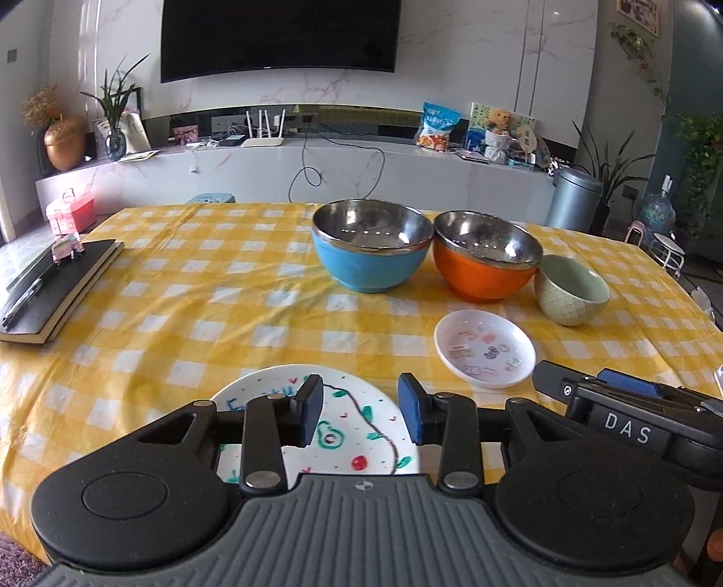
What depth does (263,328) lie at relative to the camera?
0.978 ft

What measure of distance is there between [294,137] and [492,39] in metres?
1.162

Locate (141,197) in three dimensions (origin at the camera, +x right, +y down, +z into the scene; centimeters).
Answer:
(-115.4, -54.3, 143.0)

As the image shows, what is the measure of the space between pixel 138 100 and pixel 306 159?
1.114m

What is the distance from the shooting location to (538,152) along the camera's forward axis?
154.5 cm

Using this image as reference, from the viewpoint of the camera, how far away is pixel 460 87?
1419 mm

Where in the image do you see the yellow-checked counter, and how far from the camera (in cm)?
[181,316], 29.9 cm

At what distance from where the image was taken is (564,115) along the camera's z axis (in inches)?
57.71

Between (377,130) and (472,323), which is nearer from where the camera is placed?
(472,323)

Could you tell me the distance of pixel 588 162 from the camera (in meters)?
1.597

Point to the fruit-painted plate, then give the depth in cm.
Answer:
(362, 407), 22.1 cm

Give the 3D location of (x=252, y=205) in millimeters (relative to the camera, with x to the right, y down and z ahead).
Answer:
(-187, -164, 535)

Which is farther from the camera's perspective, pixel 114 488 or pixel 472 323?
pixel 472 323

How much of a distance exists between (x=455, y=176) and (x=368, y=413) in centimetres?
149.3

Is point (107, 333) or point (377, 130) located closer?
point (107, 333)

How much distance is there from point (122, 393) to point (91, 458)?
0.216m

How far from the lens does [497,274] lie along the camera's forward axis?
0.995 ft

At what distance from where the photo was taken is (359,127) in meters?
1.583

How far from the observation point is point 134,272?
1.162 feet
